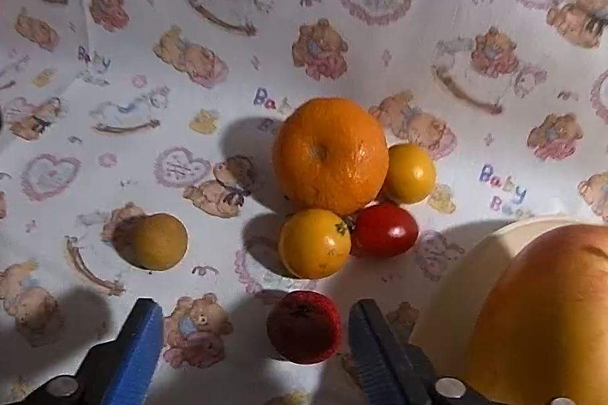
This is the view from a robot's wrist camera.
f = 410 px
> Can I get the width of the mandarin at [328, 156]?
4.8cm
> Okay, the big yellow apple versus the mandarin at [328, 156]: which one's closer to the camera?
The big yellow apple is nearer the lens.
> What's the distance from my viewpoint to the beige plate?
The depth is 13.2cm.
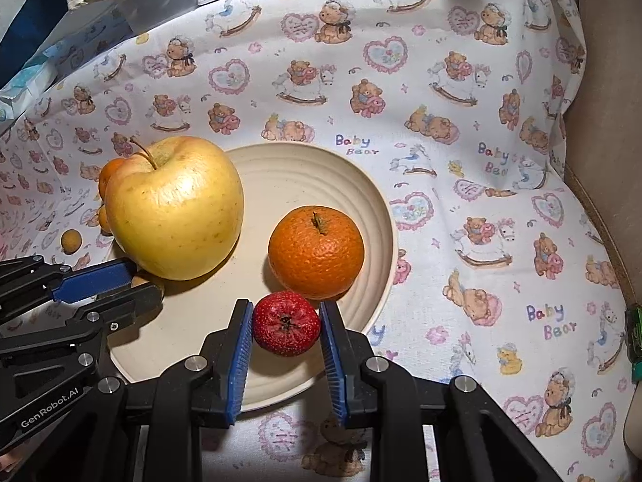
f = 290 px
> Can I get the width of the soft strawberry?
2.8cm
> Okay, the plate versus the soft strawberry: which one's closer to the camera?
The soft strawberry is nearer the lens.
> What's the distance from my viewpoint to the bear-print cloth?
The depth is 19.5cm.
